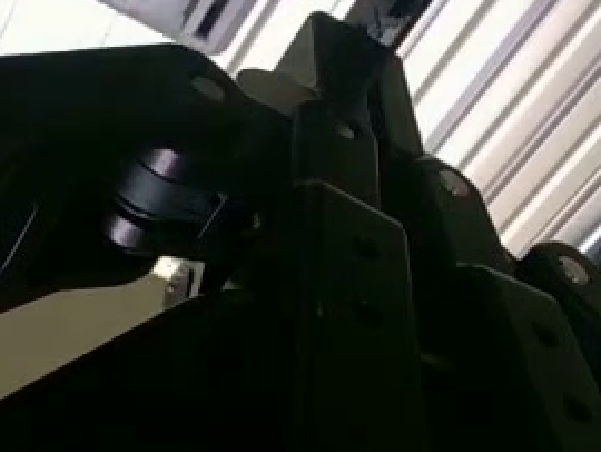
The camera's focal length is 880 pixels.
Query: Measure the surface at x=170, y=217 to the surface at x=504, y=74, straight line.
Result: 30.3 cm
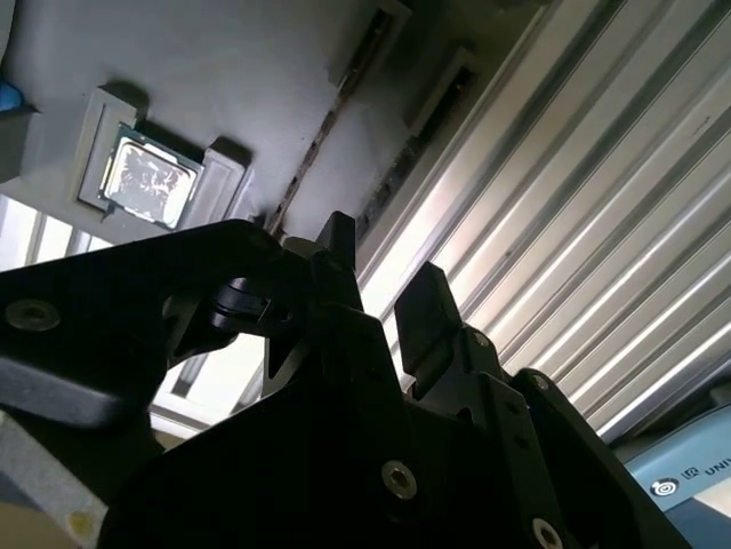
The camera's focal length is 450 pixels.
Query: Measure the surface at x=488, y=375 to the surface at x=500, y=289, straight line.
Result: 15.7 cm
